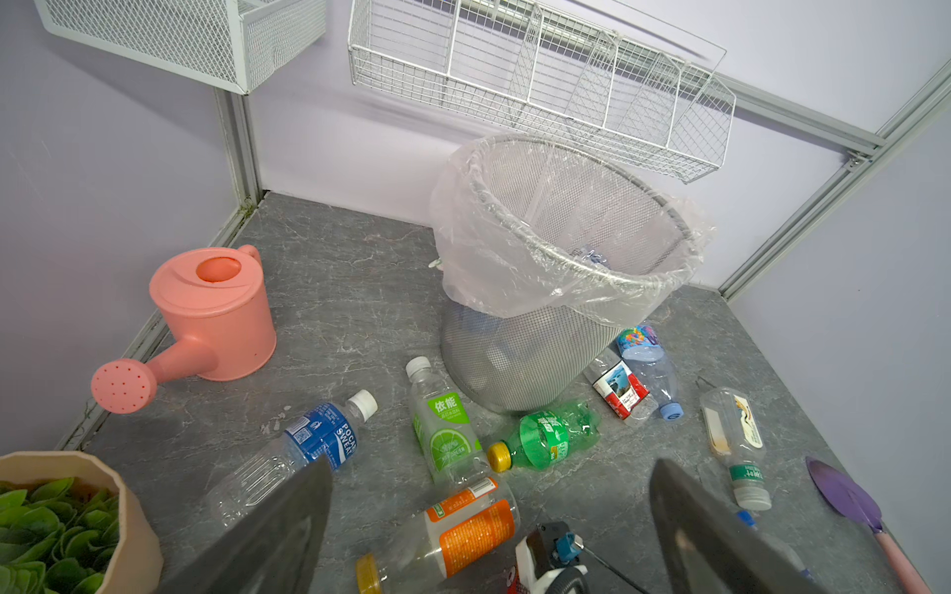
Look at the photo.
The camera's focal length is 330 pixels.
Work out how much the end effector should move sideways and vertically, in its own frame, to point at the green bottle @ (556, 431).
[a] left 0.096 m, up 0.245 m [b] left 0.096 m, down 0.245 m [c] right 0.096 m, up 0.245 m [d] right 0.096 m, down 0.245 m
[d] right 0.096 m, down 0.245 m
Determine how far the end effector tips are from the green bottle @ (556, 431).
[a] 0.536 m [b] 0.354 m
[b] 0.354 m
